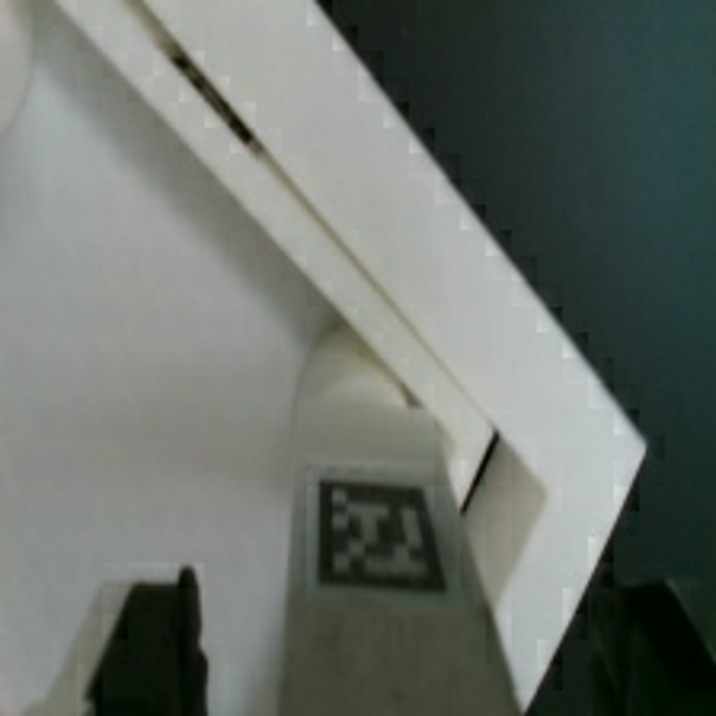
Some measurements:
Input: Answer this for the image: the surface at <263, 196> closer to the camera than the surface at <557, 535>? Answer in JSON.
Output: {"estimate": true}
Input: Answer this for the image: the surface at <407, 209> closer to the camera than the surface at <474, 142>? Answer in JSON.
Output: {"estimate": true}
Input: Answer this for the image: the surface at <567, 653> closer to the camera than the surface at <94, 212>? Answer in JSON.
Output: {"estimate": false}
